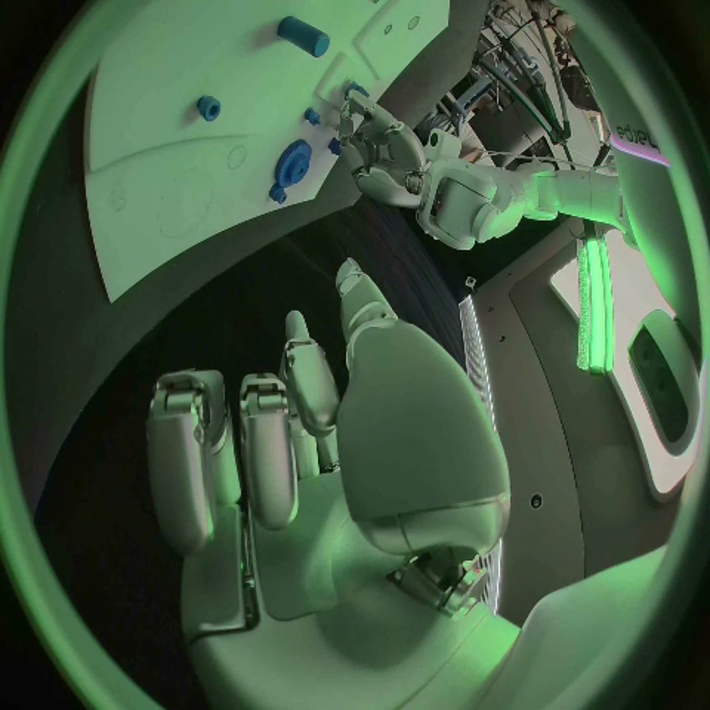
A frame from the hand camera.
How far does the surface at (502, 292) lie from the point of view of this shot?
2.010 meters.

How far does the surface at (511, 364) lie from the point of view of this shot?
1.462 meters.

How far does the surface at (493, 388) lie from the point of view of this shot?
1.515 meters.

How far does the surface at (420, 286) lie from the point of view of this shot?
1.958 meters.

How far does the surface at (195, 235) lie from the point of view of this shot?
0.170 meters.

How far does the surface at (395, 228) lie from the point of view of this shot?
2.037 meters.

